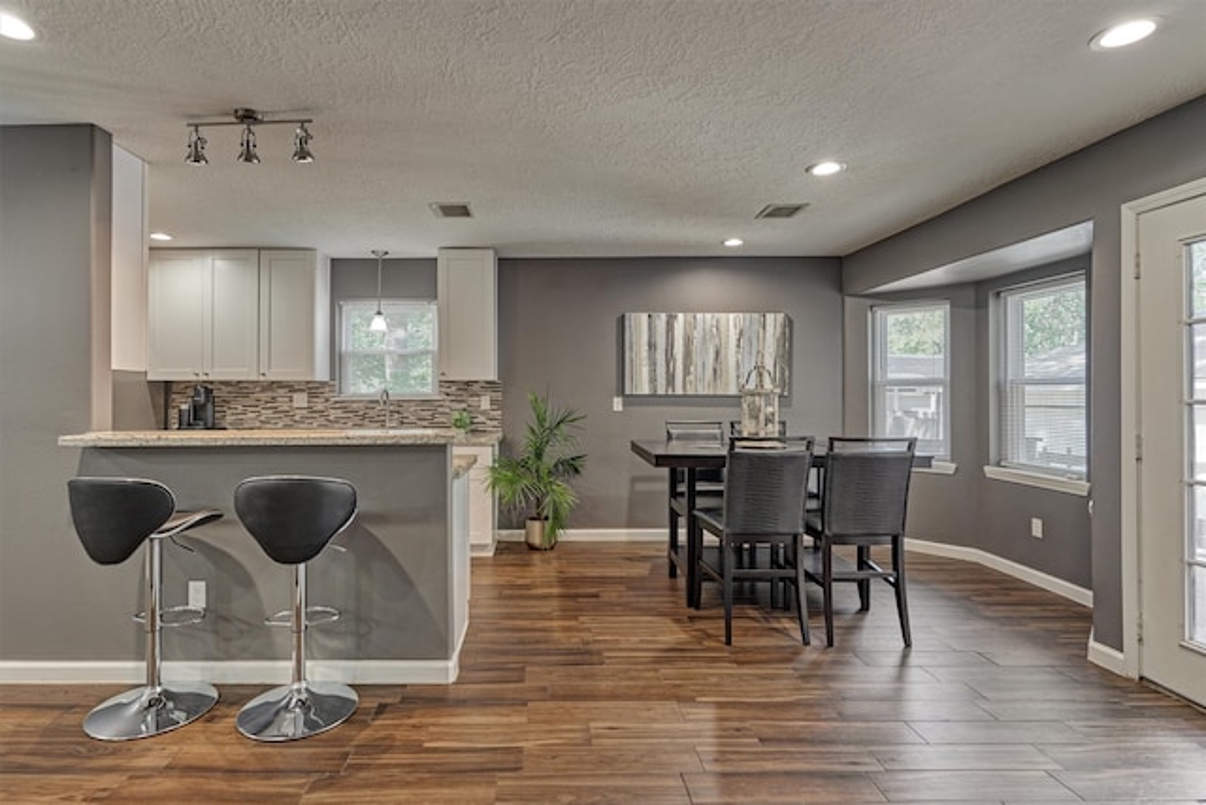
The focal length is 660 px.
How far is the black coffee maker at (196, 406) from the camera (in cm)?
499.2
